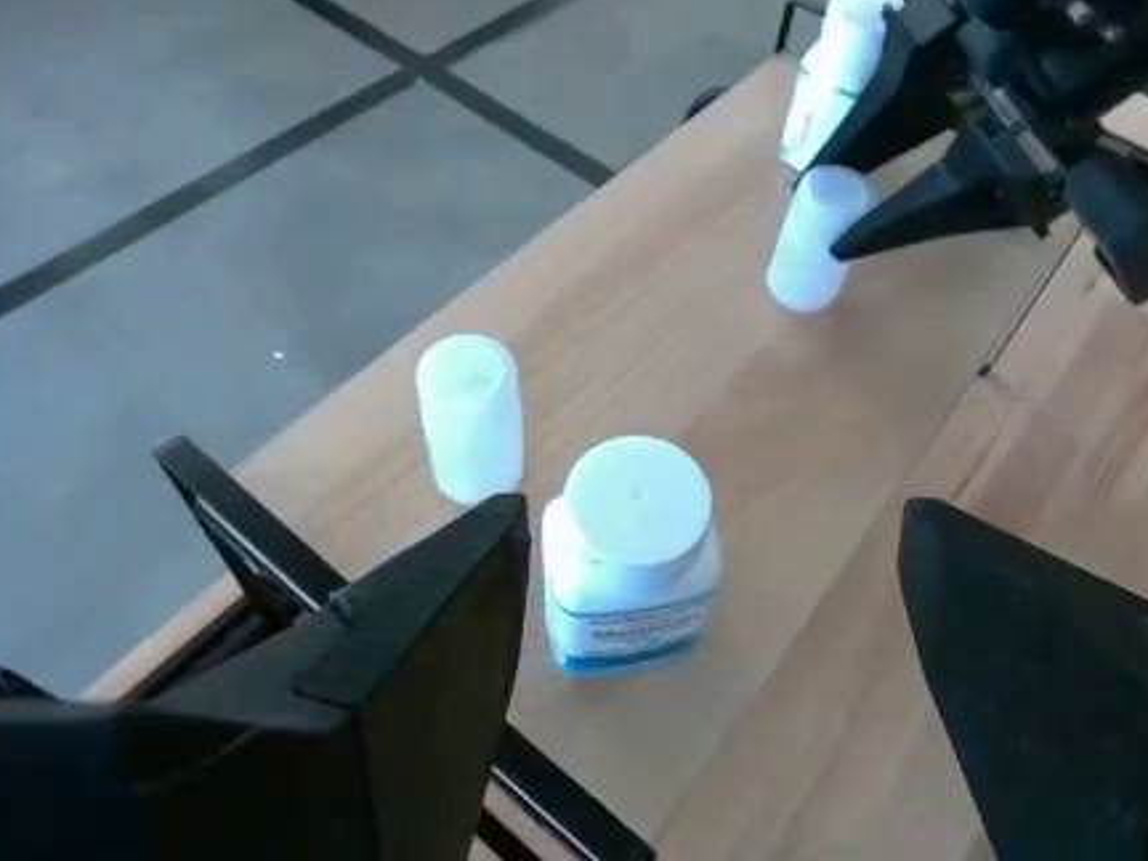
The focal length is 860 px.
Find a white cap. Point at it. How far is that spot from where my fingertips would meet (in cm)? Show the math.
Where the fingertips would meet: at (734, 541), depth ~ 11.0 cm
White cap: at (469, 370), depth ~ 27.7 cm
Forward = object depth - fingertip depth = 27.7 - 11.0 = 16.7 cm
Right of the fingertips ~ -7.0 cm
Down from the fingertips ~ -2.6 cm
Distance = sqrt(forward**2 + right**2 + down**2) = sqrt(16.7**2 + (-7.0)**2 + (-2.6)**2) = 18.3 cm
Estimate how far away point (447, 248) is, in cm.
175.2
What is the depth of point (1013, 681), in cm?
8.2
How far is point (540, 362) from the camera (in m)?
0.36
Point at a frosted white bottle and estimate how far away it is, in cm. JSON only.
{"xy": [633, 567], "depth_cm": 21.9}
